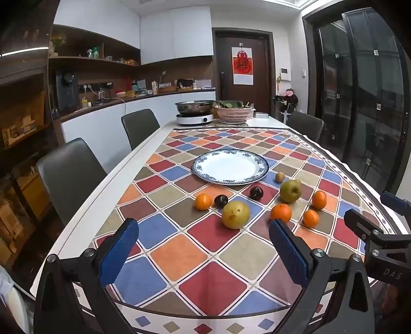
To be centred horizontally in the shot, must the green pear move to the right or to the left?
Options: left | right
left

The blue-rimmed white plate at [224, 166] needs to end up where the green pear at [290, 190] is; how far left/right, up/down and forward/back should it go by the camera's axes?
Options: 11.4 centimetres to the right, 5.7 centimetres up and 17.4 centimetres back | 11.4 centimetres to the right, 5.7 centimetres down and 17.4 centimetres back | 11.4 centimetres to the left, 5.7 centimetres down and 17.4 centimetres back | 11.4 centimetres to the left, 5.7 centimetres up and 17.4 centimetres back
11.4 centimetres to the right, 5.7 centimetres down and 17.4 centimetres back

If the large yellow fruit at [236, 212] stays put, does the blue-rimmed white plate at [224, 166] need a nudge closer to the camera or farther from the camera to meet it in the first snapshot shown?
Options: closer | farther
closer

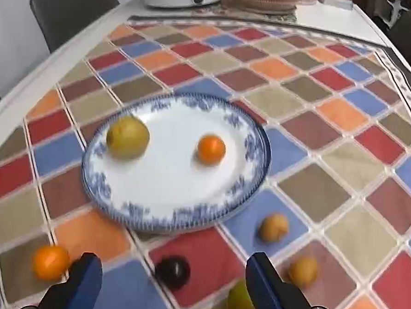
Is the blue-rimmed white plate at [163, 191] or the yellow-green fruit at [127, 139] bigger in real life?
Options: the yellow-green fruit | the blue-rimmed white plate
the blue-rimmed white plate

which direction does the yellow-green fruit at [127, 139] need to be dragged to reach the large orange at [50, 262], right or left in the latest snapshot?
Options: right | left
left

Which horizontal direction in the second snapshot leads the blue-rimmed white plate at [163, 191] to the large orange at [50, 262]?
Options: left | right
left

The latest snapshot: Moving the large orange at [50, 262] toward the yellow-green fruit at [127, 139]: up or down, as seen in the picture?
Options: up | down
up

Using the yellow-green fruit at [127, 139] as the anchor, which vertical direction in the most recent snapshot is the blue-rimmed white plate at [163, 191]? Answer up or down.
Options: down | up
down

